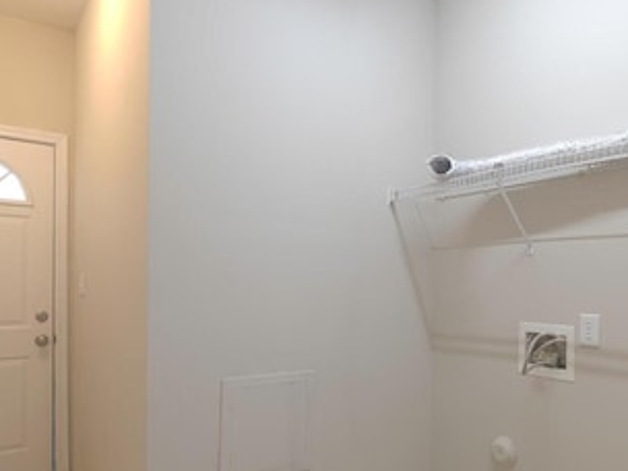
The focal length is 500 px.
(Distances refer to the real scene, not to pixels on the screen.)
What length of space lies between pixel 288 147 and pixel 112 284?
948 millimetres

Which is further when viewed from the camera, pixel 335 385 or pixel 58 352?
pixel 58 352

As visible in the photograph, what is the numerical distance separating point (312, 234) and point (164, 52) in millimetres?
840

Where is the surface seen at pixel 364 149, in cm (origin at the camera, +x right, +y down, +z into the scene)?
(25, -37, 230)

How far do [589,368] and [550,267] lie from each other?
414mm

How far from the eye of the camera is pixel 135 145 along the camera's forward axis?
1.99 meters

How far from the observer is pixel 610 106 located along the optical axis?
180 cm

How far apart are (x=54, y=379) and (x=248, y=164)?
1978mm

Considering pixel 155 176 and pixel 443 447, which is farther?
pixel 443 447

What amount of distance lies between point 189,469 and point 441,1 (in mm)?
2434

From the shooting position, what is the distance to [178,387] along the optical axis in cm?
178

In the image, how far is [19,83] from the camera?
312cm

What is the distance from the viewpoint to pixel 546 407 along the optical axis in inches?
74.1

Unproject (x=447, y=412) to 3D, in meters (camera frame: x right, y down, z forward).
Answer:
(0.66, 0.87, 2.32)

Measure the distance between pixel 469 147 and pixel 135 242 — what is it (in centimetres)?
151

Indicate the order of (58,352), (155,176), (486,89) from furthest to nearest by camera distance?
(58,352) → (486,89) → (155,176)

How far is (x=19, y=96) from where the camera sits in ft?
10.2

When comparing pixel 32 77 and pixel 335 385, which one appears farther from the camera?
pixel 32 77

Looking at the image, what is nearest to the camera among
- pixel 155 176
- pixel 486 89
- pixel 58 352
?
pixel 155 176

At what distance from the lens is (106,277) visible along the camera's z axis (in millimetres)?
2336

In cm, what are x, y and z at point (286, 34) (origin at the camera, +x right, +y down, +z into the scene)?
(-9, -79, 214)

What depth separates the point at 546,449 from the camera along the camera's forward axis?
1867mm

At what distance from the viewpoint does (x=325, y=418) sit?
81.8 inches
